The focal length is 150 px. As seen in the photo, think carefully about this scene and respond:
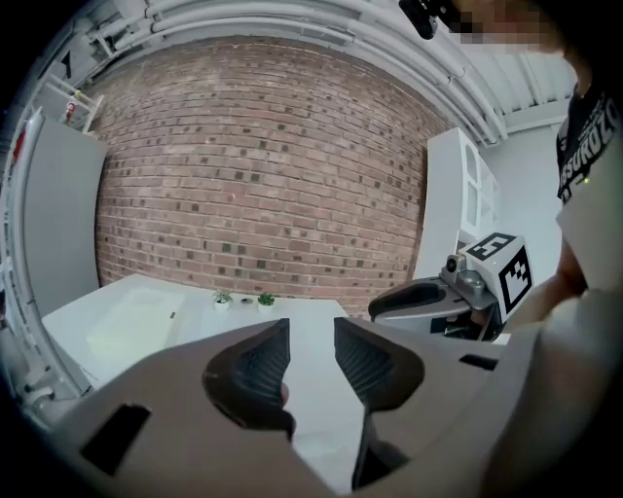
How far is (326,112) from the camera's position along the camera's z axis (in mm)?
662

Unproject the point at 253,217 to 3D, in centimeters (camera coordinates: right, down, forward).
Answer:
(-28.7, -14.9, 67.6)

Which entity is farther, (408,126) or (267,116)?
(408,126)

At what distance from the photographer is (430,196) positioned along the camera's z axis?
788 millimetres

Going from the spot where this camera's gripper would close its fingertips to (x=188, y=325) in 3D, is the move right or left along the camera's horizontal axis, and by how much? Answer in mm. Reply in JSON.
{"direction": "left", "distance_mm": 444}

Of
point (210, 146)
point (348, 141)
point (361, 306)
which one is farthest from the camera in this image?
point (361, 306)

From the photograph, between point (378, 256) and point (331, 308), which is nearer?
point (331, 308)

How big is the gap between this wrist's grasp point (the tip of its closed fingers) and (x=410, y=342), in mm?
67

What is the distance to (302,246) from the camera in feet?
2.46

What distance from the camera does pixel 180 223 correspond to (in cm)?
59.3

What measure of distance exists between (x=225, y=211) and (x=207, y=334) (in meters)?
0.54

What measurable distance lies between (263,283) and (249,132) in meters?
0.79

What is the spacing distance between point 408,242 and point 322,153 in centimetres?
79.3

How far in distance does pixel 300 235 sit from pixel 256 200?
277 mm

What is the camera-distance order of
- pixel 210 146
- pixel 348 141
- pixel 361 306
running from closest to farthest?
pixel 210 146 → pixel 348 141 → pixel 361 306

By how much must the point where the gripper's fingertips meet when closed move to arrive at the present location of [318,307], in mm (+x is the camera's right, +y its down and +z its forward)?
(23, 253, 607)

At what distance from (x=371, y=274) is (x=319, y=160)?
2.382ft

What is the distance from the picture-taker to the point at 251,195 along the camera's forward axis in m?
0.66

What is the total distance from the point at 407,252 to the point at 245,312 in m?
1.03

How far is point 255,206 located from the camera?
669 mm

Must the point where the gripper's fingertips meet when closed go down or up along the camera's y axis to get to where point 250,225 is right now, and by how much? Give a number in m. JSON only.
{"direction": "up", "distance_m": 0.165}

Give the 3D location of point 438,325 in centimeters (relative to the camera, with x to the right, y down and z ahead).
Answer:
(12.3, 7.6, 10.8)

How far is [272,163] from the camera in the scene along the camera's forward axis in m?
0.65

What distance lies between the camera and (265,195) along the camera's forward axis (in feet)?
2.20

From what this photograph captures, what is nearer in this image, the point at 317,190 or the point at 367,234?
the point at 317,190

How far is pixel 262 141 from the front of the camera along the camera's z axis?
0.62 m

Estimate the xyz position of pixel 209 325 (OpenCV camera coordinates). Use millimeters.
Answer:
(-370, 279, 429)
